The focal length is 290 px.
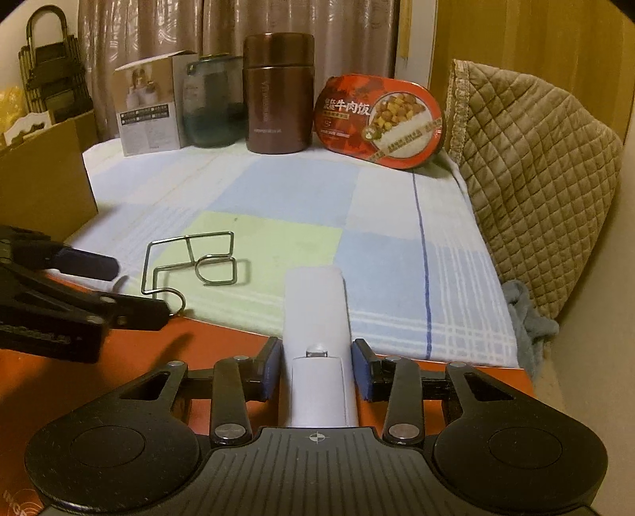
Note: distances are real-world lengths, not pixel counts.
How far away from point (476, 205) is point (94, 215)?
1.889ft

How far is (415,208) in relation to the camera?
305mm

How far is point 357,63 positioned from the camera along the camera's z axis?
1062mm

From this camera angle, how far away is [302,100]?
389mm

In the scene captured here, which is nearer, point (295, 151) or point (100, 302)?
point (100, 302)

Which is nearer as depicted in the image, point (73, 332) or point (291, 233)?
point (73, 332)

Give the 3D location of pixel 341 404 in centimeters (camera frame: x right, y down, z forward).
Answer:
(1.1, 5.6, 12.0)

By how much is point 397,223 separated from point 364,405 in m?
0.20

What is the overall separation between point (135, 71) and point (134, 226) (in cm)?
33.3

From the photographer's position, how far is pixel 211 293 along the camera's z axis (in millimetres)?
204

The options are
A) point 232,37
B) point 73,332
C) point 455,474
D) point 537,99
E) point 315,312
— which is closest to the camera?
point 455,474

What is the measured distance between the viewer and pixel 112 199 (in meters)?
0.33

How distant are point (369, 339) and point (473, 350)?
0.07m

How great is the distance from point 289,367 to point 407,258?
5.77 inches

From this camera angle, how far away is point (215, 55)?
14.82 inches

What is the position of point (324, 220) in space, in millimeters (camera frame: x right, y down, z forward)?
(7, -52, 281)

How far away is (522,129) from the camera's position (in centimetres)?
36.5

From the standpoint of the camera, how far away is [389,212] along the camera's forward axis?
29.6 centimetres

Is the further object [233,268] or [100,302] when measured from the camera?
[233,268]

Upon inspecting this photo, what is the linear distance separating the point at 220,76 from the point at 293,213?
0.31m

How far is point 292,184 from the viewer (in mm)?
340

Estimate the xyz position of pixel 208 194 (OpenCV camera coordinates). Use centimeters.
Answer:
(-12.7, -9.4, 32.2)

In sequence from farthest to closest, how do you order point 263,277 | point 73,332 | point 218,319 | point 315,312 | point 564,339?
point 564,339 → point 263,277 → point 218,319 → point 315,312 → point 73,332
